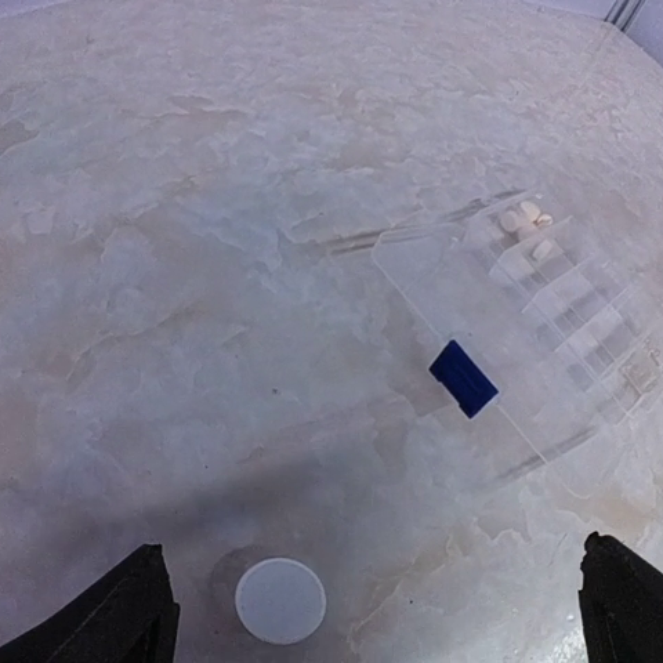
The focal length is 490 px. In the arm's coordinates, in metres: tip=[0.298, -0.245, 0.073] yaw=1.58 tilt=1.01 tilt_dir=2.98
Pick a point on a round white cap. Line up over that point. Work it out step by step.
Round white cap: at (281, 594)
Going straight down, the gripper lands at: (325, 582)
Gap right in the image ≈ -0.015 m
Gap up in the image ≈ -0.005 m
Image right, in the arm's axes = (cos(yaw), sin(yaw)) = (cos(1.58), sin(1.58)) = (-0.009, 1.000)
Image up, in the arm's axes = (-sin(yaw), cos(yaw)) = (-1.000, -0.009)
Move = gap right · image right + gap up · image up = -0.015 · (-0.009, 1.000) + (-0.005) · (-1.000, -0.009) = (0.005, -0.015) m
Target = tip + move = (0.298, -0.245) + (0.005, -0.015) = (0.303, -0.260) m
Length of the move = √(0.005² + (-0.015)²) = 0.016 m
Already lined up (within 0.02 m)? 0.016 < 0.02, so yes
